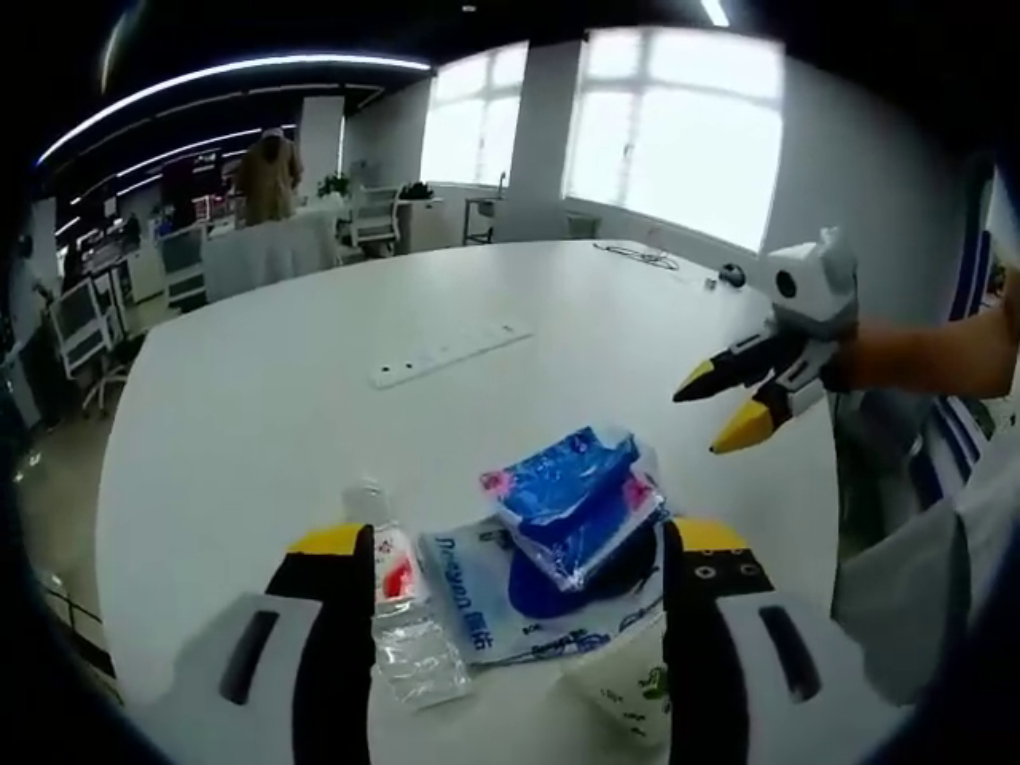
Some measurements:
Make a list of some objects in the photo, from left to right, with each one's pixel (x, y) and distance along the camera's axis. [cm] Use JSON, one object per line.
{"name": "green potted plant", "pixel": [333, 184], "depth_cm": 258.8}
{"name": "office chair", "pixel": [373, 222], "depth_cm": 274.5}
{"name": "white power strip", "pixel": [399, 368], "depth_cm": 43.2}
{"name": "green potted plant", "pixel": [416, 190], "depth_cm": 298.9}
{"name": "white blue plastic package", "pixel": [467, 566], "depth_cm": 21.1}
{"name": "blue plastic packet", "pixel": [571, 504], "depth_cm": 21.9}
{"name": "black cable", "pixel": [660, 260], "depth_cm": 146.6}
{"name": "black computer mouse", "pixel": [732, 274], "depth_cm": 135.9}

